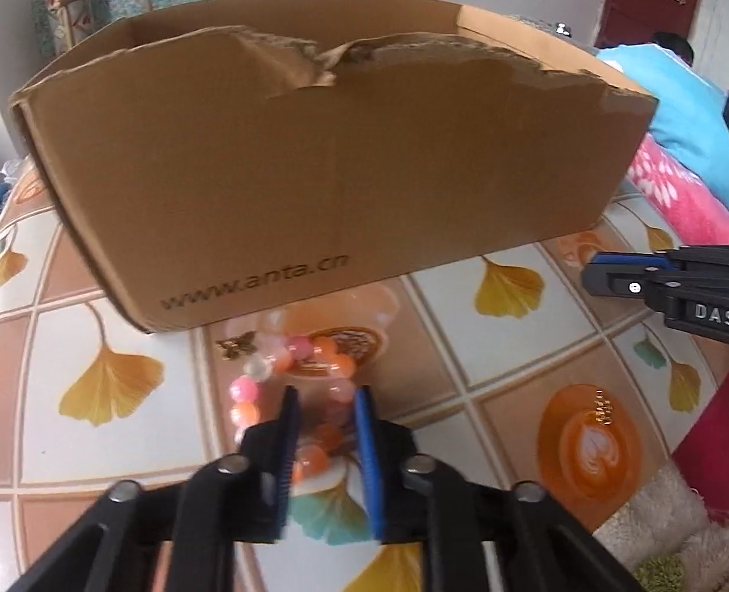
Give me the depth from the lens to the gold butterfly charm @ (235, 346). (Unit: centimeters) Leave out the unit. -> 14.1
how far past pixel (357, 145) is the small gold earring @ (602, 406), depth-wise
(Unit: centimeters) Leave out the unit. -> 3.6
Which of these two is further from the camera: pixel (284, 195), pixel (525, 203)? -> pixel (525, 203)
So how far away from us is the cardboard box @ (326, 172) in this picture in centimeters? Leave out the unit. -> 10.9
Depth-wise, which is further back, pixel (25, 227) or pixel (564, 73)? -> pixel (25, 227)
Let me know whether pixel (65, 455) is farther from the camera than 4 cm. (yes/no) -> Yes
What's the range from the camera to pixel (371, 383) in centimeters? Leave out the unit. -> 13.9
